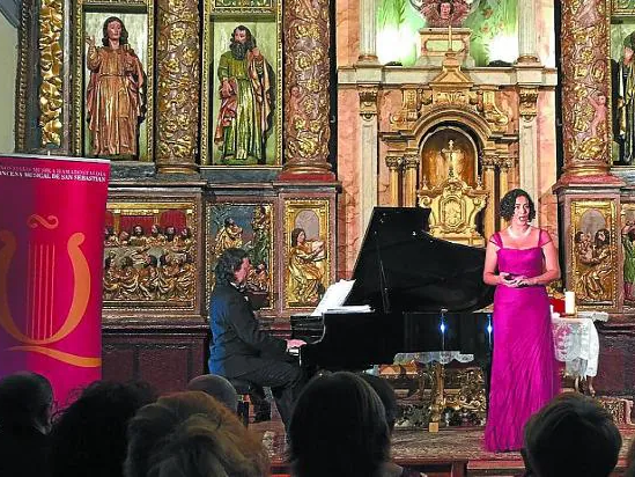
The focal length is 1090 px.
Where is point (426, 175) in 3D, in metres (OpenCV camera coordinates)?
(1.33, -0.77, 13.27)

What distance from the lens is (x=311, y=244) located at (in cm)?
1260

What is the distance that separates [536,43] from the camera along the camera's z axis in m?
13.4

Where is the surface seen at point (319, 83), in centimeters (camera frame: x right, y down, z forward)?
(3, -183, 1292)

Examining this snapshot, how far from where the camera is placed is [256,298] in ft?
31.1

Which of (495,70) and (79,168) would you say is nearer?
(79,168)

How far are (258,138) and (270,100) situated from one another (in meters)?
0.49

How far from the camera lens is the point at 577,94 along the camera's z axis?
1293 cm

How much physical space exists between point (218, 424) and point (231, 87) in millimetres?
10961

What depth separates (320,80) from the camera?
12945 millimetres

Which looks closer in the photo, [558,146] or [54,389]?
[54,389]

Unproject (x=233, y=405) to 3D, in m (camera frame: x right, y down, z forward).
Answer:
(-0.34, 0.67, 4.37)

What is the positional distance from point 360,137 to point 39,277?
239 inches

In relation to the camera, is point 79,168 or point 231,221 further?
point 231,221

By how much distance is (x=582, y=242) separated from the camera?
12.6 meters

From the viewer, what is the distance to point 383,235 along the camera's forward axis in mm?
9093

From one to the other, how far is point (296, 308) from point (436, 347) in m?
3.80

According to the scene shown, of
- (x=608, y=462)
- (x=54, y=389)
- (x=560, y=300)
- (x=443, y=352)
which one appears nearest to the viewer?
(x=608, y=462)

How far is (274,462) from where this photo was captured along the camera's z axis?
260 inches

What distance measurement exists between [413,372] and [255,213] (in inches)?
103

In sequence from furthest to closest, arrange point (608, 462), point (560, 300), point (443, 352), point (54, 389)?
point (560, 300) > point (443, 352) > point (54, 389) > point (608, 462)

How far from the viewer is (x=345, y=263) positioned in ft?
42.9

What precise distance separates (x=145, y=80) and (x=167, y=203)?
1.59m
